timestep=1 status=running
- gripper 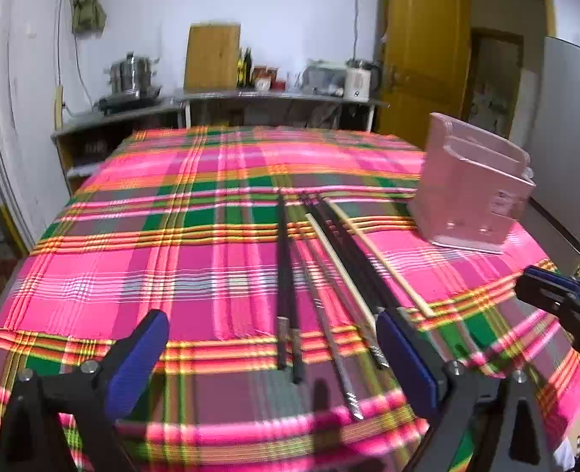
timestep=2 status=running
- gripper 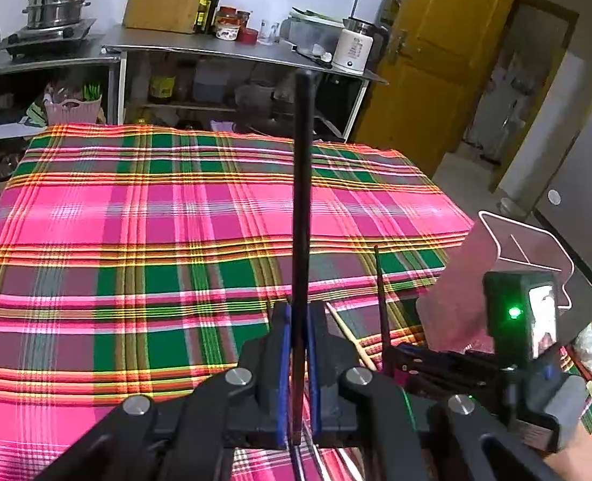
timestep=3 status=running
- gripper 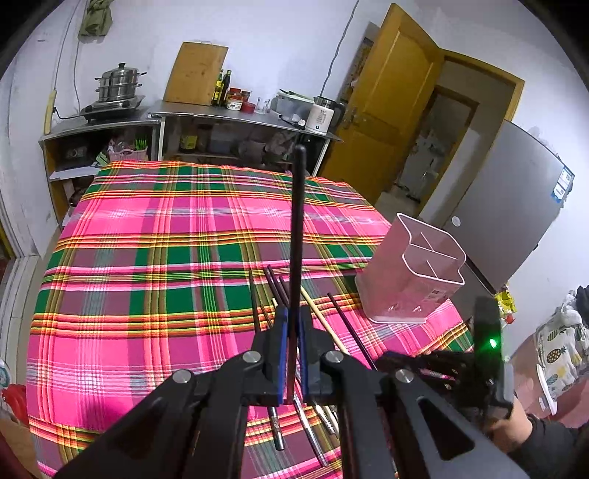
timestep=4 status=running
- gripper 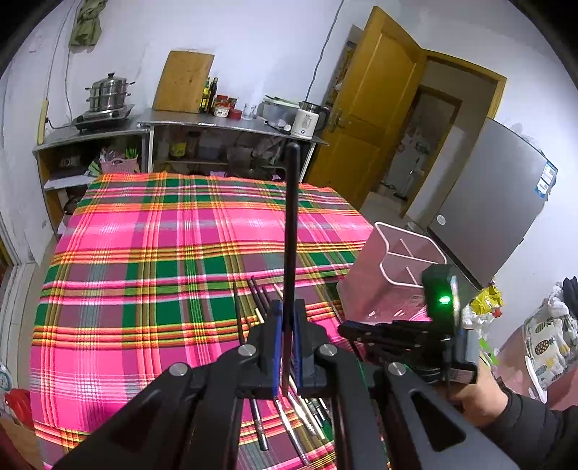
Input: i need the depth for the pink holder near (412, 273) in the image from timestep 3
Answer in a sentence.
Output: The distance from the camera to the pink holder near (412, 273) in the image from timestep 3 is 256 mm.
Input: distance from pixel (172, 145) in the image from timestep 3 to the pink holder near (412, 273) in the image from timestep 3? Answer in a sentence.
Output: Pixel (172, 145) in the image from timestep 3 and the pink holder near (412, 273) in the image from timestep 3 are 1490 mm apart.
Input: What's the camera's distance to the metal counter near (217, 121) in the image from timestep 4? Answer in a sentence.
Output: The depth at the metal counter near (217, 121) in the image from timestep 4 is 1085 mm.
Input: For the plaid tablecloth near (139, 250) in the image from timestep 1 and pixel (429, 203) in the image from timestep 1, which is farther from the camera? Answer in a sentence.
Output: Depth comparison of the plaid tablecloth near (139, 250) in the image from timestep 1 and pixel (429, 203) in the image from timestep 1: the farther is pixel (429, 203) in the image from timestep 1.
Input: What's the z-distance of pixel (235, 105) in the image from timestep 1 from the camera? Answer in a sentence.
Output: The camera is separated from pixel (235, 105) in the image from timestep 1 by 1415 mm.
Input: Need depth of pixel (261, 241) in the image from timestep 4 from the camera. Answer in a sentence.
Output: In camera coordinates, pixel (261, 241) in the image from timestep 4 has a depth of 408 mm.
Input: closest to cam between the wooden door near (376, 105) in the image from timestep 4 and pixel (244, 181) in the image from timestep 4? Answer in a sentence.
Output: Comparing the wooden door near (376, 105) in the image from timestep 4 and pixel (244, 181) in the image from timestep 4, the smaller distance from the camera belongs to pixel (244, 181) in the image from timestep 4.
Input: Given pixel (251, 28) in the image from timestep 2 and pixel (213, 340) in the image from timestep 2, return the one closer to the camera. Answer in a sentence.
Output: From the camera's viewpoint, the closer of pixel (251, 28) in the image from timestep 2 and pixel (213, 340) in the image from timestep 2 is pixel (213, 340) in the image from timestep 2.
